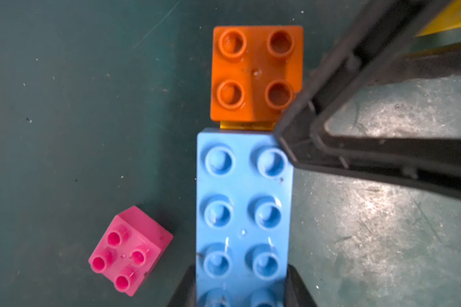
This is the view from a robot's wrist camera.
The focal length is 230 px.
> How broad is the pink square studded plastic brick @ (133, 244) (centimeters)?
3.1
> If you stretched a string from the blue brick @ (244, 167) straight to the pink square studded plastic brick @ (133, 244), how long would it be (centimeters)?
8.6
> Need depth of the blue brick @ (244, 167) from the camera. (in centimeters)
8.0
